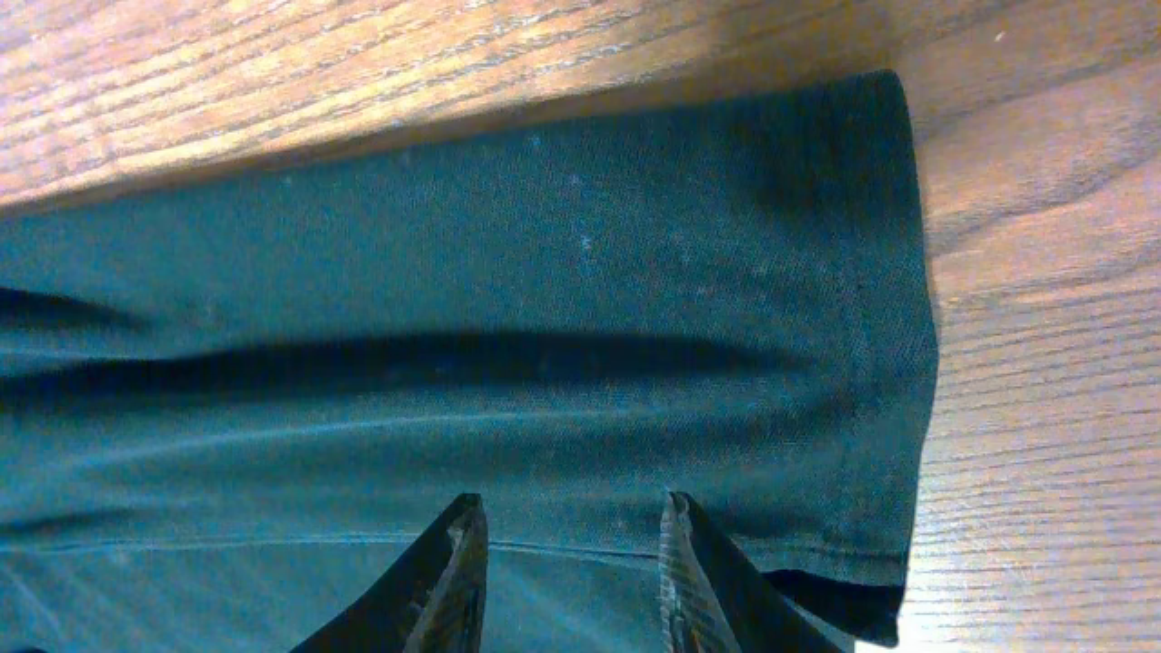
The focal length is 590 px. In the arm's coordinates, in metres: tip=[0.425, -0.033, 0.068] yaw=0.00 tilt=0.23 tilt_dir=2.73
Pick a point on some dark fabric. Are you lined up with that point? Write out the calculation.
Dark fabric: at (563, 318)
Where the gripper would land: (632, 362)
Error right in the picture ≈ -0.020 m
Error up in the picture ≈ 0.011 m
Picture right, in the arm's axes = (cos(yaw), sin(yaw)) = (cos(0.00), sin(0.00)) = (1.000, 0.000)
Picture up, in the arm's axes = (-sin(yaw), cos(yaw)) = (0.000, 1.000)
Move = error right * picture right + error up * picture up = -0.020 * (1.000, 0.000) + 0.011 * (0.000, 1.000) = (-0.020, 0.011) m
Target = tip + move = (0.425, -0.033) + (-0.020, 0.011) = (0.405, -0.022) m
Distance to move = sqrt((-0.020)^2 + 0.011^2) = 0.023 m
Lined up (within 0.02 m)? 0.023 >= 0.02, so no
